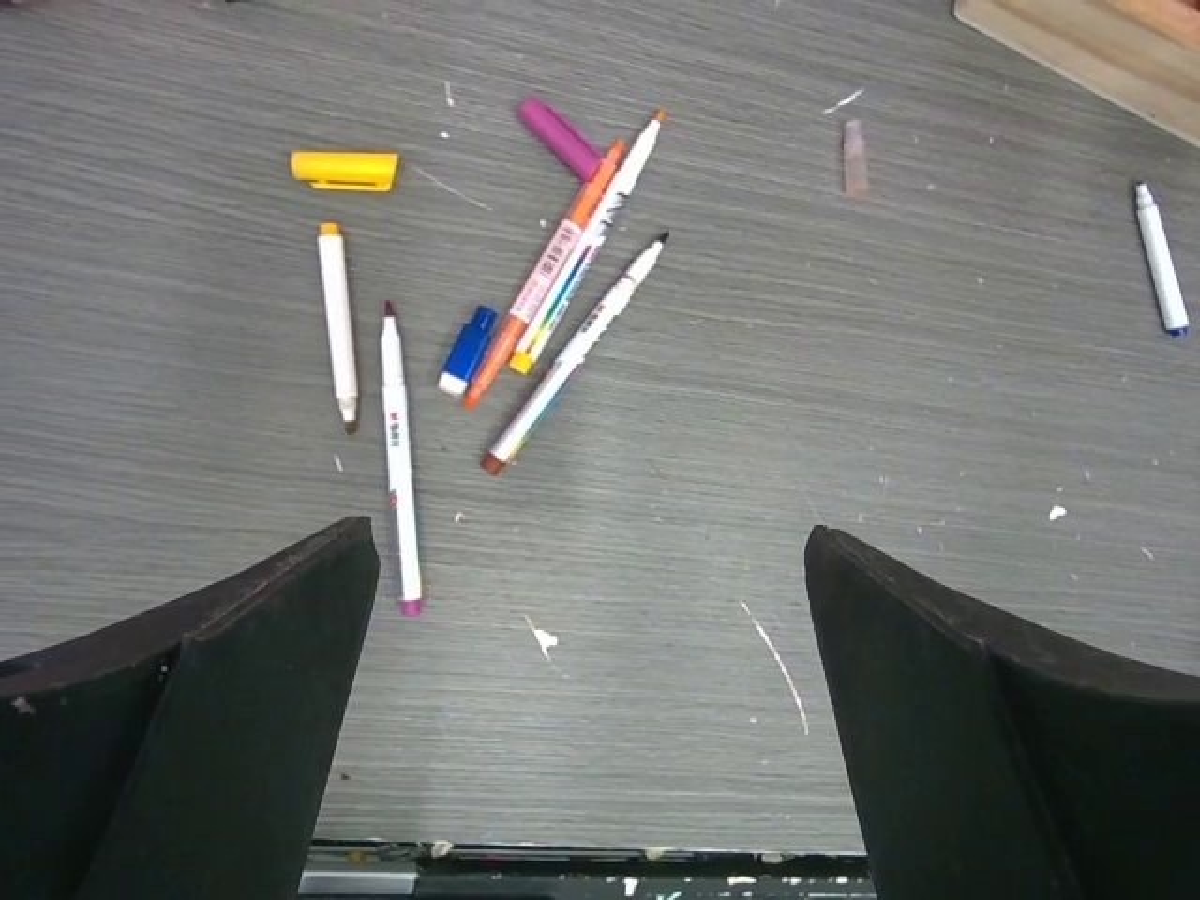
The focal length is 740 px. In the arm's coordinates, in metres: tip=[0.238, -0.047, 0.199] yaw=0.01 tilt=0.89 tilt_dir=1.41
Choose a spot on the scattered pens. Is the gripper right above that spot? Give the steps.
Scattered pens: pixel (544, 310)
Spot straight below the gripper: (508, 484)
Error right in the image ≈ 0.015 m
Error up in the image ≈ 0.077 m
Image right, in the arm's axes = (cos(yaw), sin(yaw)) = (cos(0.01), sin(0.01)) = (1.000, 0.010)
Image up, in the arm's axes = (-sin(yaw), cos(yaw)) = (-0.010, 1.000)
Move = error right × image right + error up × image up = 0.015 × (1.000, 0.010) + 0.077 × (-0.010, 1.000) = (0.014, 0.077) m
New position = tip + move = (0.238, -0.047) + (0.014, 0.077) = (0.252, 0.030) m
Distance to move = √(0.014² + 0.077²) = 0.078 m
Lined up (within 0.02 m)? 0.078 ≥ 0.02, so no
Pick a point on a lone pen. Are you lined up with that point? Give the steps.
Lone pen: pixel (1161, 257)
Spot straight below the gripper: (508, 484)
Error right in the image ≈ 0.343 m
Error up in the image ≈ 0.121 m
Image right, in the arm's axes = (cos(yaw), sin(yaw)) = (cos(0.01), sin(0.01)) = (1.000, 0.010)
Image up, in the arm's axes = (-sin(yaw), cos(yaw)) = (-0.010, 1.000)
Move = error right × image right + error up × image up = 0.343 × (1.000, 0.010) + 0.121 × (-0.010, 1.000) = (0.342, 0.124) m
New position = tip + move = (0.238, -0.047) + (0.342, 0.124) = (0.580, 0.077) m
Distance to move = √(0.342² + 0.124²) = 0.364 m
Lined up (within 0.02 m)? 0.364 ≥ 0.02, so no
